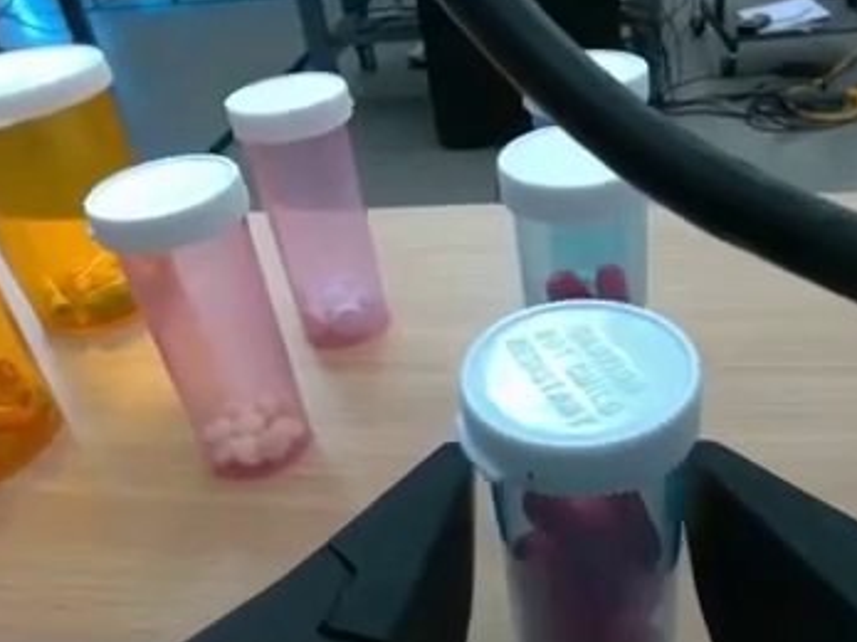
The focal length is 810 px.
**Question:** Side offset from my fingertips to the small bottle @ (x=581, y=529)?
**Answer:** left: 0.4 centimetres

